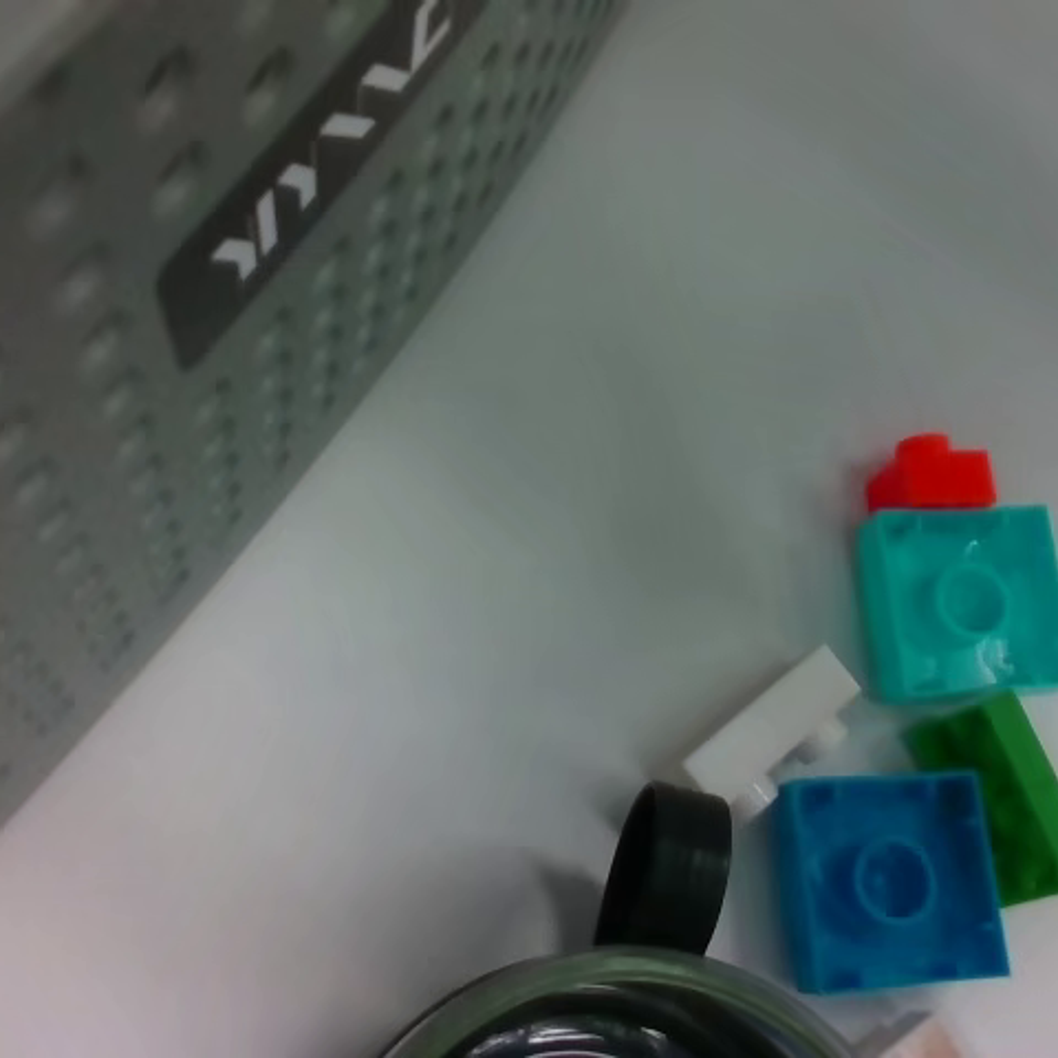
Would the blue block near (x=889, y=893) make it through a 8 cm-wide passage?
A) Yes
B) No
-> A) Yes
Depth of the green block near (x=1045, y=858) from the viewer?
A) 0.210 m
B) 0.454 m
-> A) 0.210 m
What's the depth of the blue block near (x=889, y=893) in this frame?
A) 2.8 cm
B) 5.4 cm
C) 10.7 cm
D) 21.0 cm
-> D) 21.0 cm
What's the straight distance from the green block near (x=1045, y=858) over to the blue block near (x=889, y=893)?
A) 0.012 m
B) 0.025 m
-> B) 0.025 m
